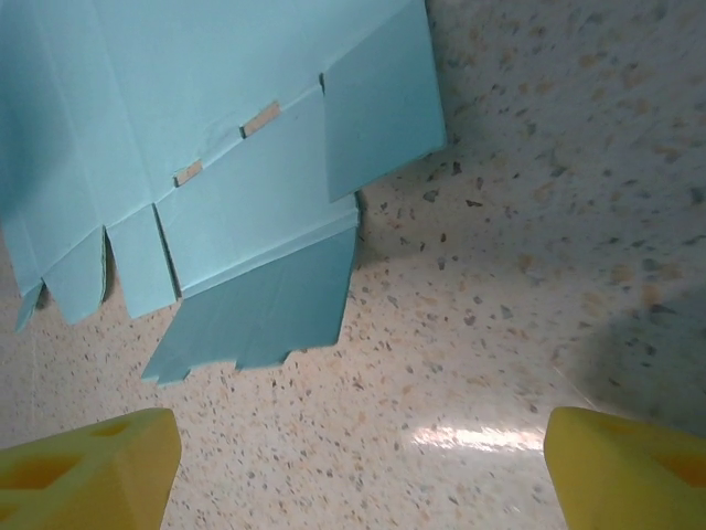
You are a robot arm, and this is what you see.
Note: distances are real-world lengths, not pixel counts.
The Euclidean distance from point column 203, row 422 to point column 556, row 108 measures 184 mm.
The camera sees point column 254, row 381 at a depth of 170 mm.
Relative to the camera, point column 202, row 512 sits at a depth of 209 mm.
The range from the camera to point column 556, row 108 is 96 mm.
Seen from the camera, point column 438, row 84 lies at a depth of 110 mm.
Of point column 136, row 379 and point column 203, row 422, the camera is closer to point column 203, row 422.
Point column 254, row 381 lies at a distance from point column 202, row 512 of about 91 mm.
